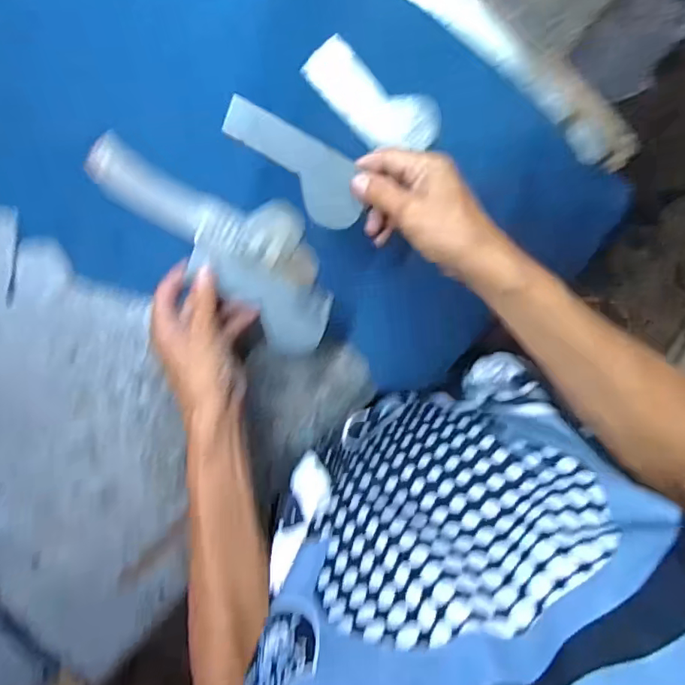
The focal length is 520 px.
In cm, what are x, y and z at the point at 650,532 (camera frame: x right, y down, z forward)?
(15.2, 9.4, 25.8)

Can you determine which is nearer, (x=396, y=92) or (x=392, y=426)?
(x=392, y=426)

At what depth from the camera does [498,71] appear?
1.609 feet

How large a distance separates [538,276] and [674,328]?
1.369m

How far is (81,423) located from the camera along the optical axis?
20.81 inches

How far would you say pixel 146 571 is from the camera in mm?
545

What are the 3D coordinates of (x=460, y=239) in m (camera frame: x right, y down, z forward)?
(0.088, -0.077, 0.393)

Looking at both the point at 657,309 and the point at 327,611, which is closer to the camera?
the point at 327,611

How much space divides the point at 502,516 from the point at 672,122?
1509 mm

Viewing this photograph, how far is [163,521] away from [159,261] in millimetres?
270

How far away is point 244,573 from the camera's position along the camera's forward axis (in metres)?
0.412

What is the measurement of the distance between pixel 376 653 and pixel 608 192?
446 millimetres

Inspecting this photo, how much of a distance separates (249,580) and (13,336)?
0.341m

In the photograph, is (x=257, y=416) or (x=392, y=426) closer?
(x=392, y=426)

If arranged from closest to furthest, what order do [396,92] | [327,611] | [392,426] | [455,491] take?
[327,611] < [455,491] < [392,426] < [396,92]

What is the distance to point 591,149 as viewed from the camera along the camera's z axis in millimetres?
495

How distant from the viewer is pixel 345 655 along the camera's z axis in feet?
0.899

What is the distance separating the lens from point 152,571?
54.5cm

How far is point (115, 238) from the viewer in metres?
0.516

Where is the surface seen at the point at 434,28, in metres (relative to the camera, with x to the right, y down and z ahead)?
(0.087, -0.297, 0.495)

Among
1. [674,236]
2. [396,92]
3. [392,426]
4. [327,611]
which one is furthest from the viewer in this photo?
[674,236]

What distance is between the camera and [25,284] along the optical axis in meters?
0.516

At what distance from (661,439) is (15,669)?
66.0cm
